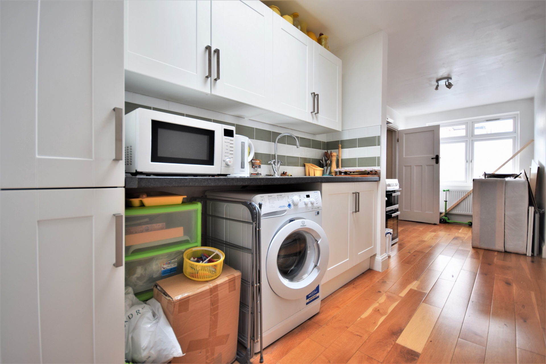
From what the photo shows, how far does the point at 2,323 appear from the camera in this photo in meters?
0.61

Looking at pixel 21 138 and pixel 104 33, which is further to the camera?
pixel 104 33

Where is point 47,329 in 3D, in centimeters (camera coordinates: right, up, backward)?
(-64, -42, -66)

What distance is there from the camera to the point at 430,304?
169cm

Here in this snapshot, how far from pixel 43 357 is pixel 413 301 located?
206 centimetres

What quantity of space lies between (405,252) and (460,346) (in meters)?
1.73

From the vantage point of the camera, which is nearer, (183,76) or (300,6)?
(183,76)

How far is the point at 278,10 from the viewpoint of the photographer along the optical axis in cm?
185

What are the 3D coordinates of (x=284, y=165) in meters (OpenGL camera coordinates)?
(0.11, 0.16, -2.32)

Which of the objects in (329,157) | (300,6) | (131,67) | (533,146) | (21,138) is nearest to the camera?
(21,138)

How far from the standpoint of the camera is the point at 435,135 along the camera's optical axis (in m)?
4.59

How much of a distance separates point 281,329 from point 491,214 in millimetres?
3390

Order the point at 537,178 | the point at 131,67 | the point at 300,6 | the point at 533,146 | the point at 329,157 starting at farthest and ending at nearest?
the point at 533,146
the point at 537,178
the point at 329,157
the point at 300,6
the point at 131,67

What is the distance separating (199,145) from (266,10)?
119 cm

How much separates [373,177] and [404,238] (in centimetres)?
194

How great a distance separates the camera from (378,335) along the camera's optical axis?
136cm

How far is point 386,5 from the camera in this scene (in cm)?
202

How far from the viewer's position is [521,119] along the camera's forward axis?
14.7 ft

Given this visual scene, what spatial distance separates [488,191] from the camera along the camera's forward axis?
311 centimetres

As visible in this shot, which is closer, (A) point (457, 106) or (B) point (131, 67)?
(B) point (131, 67)

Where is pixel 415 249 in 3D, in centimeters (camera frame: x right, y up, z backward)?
(185, -88, -301)

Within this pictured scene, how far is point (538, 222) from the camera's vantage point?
115 inches

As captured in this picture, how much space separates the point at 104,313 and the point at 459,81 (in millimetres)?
4988
